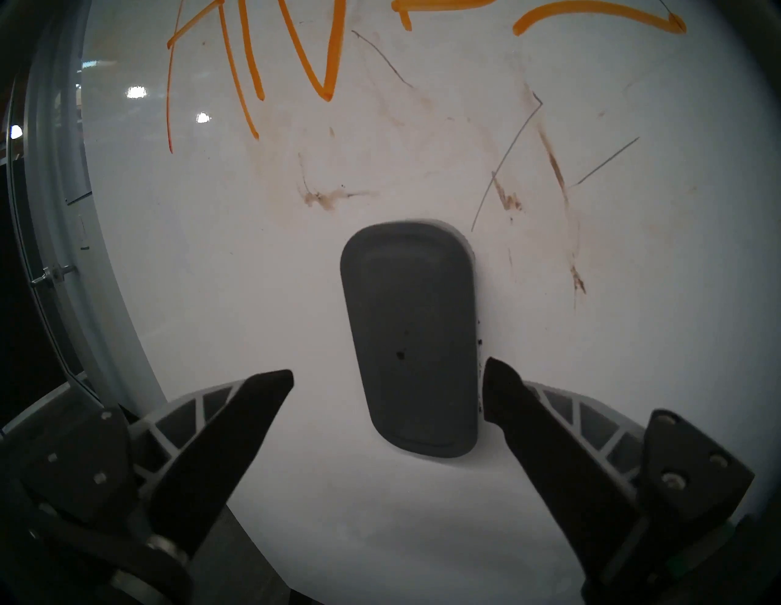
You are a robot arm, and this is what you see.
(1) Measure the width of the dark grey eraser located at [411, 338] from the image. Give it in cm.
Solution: About 6 centimeters, judging by the image.
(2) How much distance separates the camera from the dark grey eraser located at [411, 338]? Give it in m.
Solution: I'd say 0.13 meters.
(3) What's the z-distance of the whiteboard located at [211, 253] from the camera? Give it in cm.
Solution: Estimated at 19 centimeters.
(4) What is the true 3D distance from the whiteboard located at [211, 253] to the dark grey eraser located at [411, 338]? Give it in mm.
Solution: Approximately 153 millimeters.
